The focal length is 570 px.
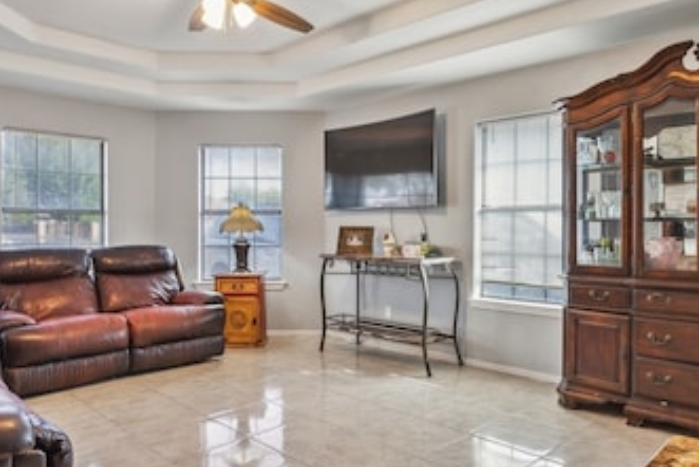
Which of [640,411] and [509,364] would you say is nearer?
[640,411]

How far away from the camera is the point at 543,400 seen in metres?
3.90

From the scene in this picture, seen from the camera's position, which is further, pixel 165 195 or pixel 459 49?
pixel 165 195

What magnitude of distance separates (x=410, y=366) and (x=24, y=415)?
10.6 ft

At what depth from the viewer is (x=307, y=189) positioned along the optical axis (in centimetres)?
633

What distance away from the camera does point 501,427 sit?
338 cm

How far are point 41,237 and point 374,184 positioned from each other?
3318 millimetres

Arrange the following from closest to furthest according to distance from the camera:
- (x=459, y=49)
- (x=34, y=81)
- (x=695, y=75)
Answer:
(x=695, y=75) → (x=459, y=49) → (x=34, y=81)

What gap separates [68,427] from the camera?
3556mm

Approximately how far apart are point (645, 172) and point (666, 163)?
0.41 ft

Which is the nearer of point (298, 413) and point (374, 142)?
point (298, 413)

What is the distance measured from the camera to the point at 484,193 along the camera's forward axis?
492 centimetres

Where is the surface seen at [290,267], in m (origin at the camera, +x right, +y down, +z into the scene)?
(-0.63, 0.37, 6.39)

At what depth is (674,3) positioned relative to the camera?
315 centimetres

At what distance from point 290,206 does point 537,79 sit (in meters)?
3.01

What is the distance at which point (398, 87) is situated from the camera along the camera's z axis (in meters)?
5.29

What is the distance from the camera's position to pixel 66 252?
17.1 feet

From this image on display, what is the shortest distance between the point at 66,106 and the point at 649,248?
5.38m

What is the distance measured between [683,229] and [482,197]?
1836 millimetres

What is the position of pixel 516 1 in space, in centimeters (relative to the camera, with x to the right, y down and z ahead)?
(104, -143, 348)

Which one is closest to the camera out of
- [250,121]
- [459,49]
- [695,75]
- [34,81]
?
[695,75]

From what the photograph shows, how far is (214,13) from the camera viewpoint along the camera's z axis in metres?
3.30

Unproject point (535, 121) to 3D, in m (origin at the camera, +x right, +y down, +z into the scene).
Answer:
(1.52, -0.91, 4.57)
